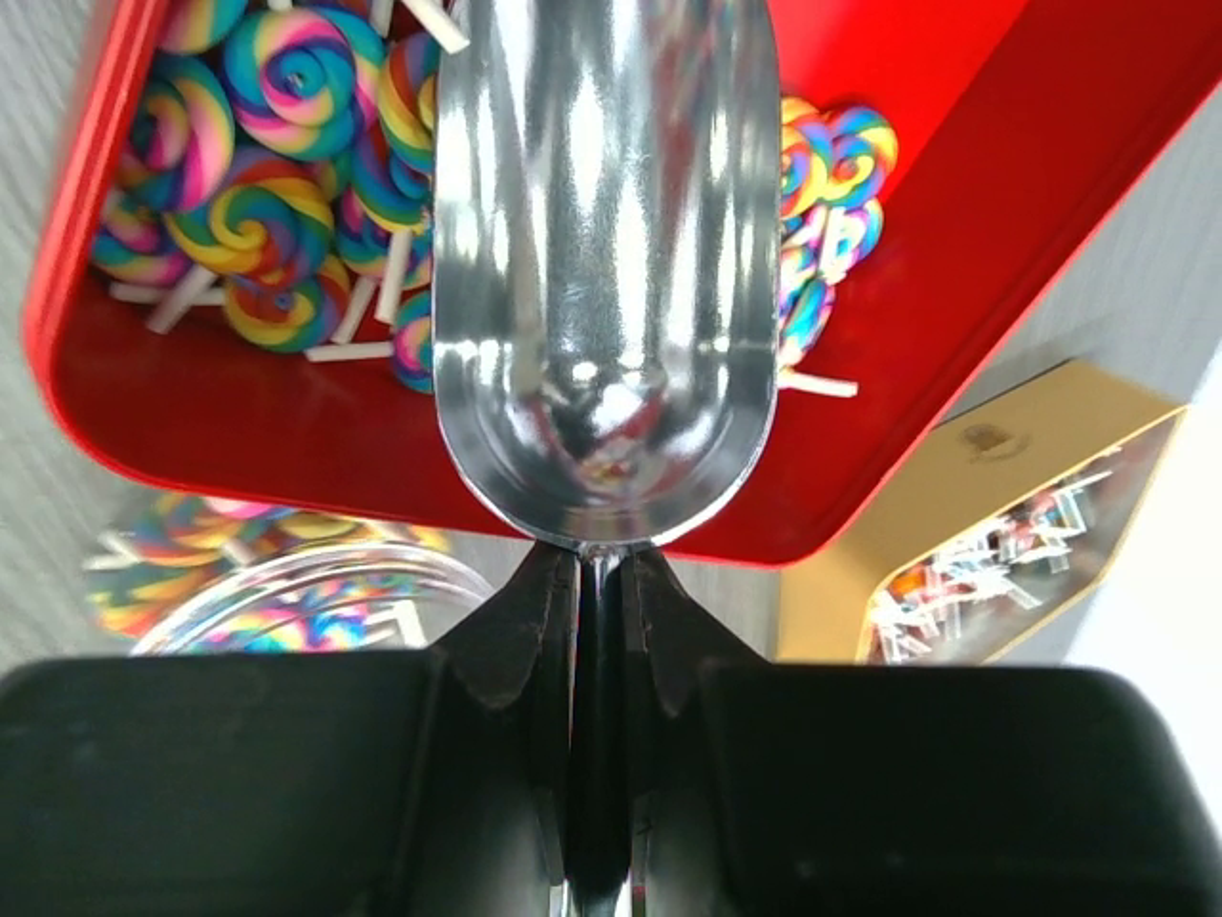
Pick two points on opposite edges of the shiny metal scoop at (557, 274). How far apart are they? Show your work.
Real size ~ 5.5 cm
Endpoints: (434, 274), (774, 274)
Size in the image = 774 - 434 = 340 px
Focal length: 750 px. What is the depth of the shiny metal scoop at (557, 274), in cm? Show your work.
Depth = focal length * real size / size in the image = 750 * 5.5 / 340 = 12.1 cm
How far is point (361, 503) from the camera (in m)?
0.146
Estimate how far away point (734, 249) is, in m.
0.122
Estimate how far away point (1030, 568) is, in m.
0.384
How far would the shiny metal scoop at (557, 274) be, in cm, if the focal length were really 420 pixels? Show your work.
Depth = focal length * real size / size in the image = 420 * 5.5 / 340 = 6.8 cm
